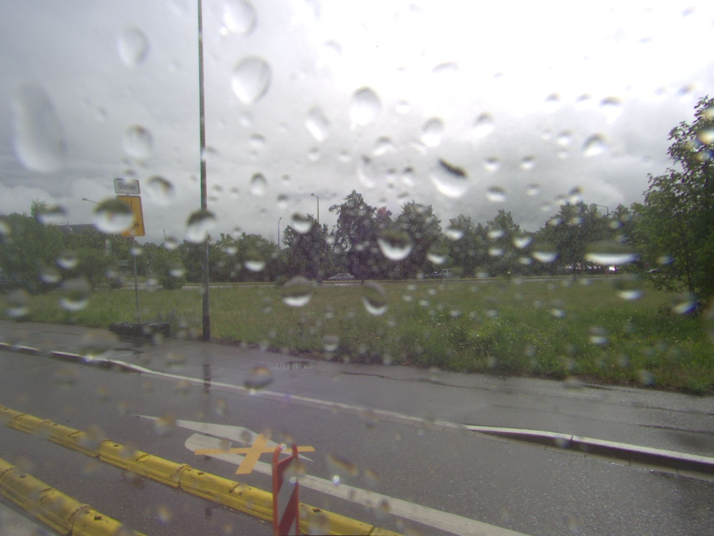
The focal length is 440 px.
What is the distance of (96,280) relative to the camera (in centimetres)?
2959

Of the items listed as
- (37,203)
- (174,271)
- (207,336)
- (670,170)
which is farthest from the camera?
(174,271)

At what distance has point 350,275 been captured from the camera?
69039mm

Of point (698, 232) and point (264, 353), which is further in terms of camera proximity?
point (698, 232)

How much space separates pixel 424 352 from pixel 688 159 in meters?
8.47

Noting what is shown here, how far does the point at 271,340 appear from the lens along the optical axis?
29.7 feet

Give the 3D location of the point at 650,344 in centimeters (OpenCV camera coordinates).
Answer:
(512, 128, 797)

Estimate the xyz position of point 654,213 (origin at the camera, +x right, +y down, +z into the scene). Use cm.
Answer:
(768, -134, 1186)

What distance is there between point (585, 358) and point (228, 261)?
71340mm

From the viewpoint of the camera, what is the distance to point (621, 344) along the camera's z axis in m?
7.83

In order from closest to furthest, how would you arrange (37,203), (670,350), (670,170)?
(670,350) < (670,170) < (37,203)

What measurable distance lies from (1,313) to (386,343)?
14.1 m

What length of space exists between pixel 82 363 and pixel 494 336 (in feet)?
23.4

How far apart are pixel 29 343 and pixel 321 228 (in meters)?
65.2

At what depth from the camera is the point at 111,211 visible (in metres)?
9.52

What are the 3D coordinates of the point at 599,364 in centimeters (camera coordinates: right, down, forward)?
(335, 129, 626)

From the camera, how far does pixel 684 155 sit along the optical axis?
1117cm

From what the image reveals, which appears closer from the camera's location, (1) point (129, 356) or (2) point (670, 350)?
(2) point (670, 350)

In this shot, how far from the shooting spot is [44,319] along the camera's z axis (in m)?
12.9

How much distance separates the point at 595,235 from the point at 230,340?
191 ft

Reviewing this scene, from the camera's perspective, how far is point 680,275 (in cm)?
1165

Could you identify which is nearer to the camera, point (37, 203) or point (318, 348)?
point (318, 348)

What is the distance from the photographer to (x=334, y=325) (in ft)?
34.1
